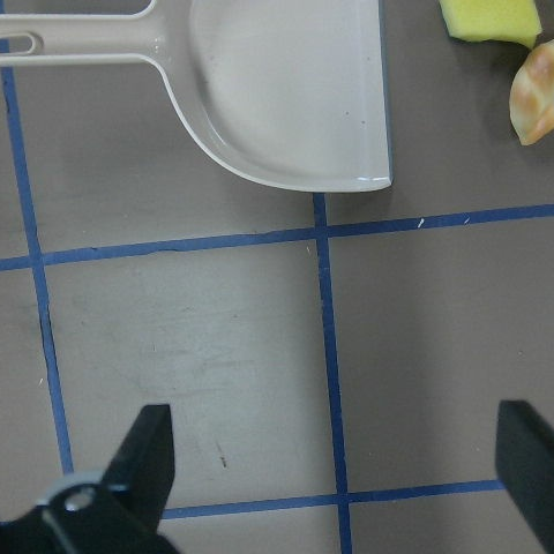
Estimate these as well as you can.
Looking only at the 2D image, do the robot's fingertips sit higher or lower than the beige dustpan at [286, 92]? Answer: In the 2D image, the robot's fingertips appear lower than the beige dustpan at [286, 92].
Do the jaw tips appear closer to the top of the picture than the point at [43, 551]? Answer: Yes.
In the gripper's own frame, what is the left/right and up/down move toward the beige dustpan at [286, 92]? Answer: The sideways and vertical offset from the gripper's axis to the beige dustpan at [286, 92] is 2.5 centimeters to the left and 12.5 centimeters up.
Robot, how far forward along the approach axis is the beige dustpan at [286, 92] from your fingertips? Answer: The gripper's remaining advance to be level with the beige dustpan at [286, 92] is 29.9 centimeters.
